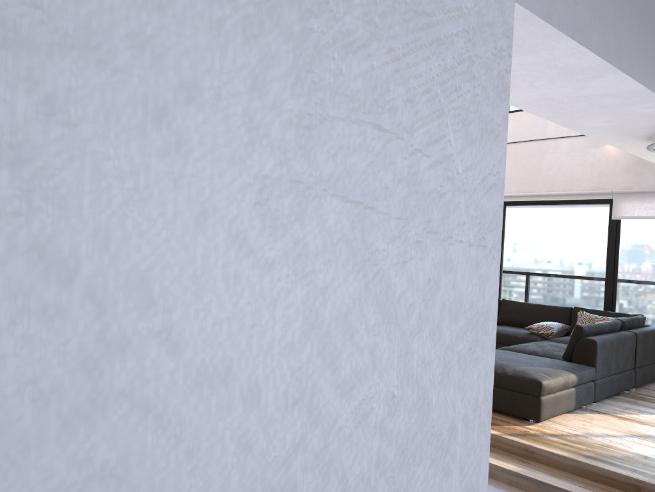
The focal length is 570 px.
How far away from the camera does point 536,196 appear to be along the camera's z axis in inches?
305

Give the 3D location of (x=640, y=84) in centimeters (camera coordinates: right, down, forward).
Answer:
(135, -73, 245)

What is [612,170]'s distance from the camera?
7037mm

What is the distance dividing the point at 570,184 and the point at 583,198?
27 centimetres

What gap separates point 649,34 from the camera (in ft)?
8.13

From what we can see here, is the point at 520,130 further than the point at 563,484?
Yes

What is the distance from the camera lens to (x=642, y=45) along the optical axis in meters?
2.43

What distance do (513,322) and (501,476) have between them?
12.8 feet

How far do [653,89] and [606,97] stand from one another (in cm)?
19

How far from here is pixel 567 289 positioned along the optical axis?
7491 mm

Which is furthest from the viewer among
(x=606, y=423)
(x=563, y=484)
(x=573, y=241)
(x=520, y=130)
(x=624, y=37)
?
(x=520, y=130)

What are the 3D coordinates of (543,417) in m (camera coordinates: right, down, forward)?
(1.65, 1.24, 4.33)

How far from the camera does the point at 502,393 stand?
14.9ft

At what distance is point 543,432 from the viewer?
4166mm

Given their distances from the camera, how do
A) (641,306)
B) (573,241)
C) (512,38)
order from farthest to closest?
1. (573,241)
2. (641,306)
3. (512,38)

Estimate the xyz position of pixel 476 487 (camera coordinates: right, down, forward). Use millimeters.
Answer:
(48, 75, 182)

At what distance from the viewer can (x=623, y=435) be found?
13.7 feet

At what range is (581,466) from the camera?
3619mm

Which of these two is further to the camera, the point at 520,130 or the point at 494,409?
the point at 520,130

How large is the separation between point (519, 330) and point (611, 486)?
137 inches

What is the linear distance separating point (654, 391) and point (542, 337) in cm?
124

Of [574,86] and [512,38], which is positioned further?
[574,86]

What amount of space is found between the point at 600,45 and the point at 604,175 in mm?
5546
